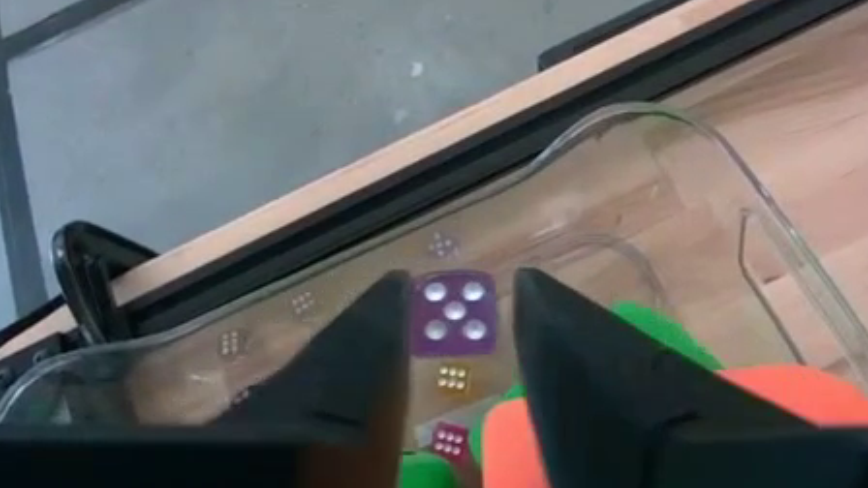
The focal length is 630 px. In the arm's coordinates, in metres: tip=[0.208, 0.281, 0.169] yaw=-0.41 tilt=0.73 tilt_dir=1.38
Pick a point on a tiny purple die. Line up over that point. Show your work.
Tiny purple die: at (469, 318)
Spot straight below the gripper: (466, 291)
Gap right in the image: about 0.001 m
Gap up in the image: about -0.005 m
Image right, in the arm's axes = (cos(yaw), sin(yaw)) = (cos(-0.41), sin(-0.41)) = (0.917, -0.399)
Image up, in the arm's axes = (-sin(yaw), cos(yaw)) = (0.399, 0.917)
Move = gap right * image right + gap up * image up = 0.001 * (0.917, -0.399) + (-0.005) * (0.399, 0.917) = (-0.001, -0.005) m
Target = tip + move = (0.208, 0.281) + (-0.001, -0.005) = (0.207, 0.276) m
Distance to move = sqrt((-0.001)^2 + (-0.005)^2) = 0.005 m
Lined up already (within 0.02 m)? 0.005 < 0.02, so yes
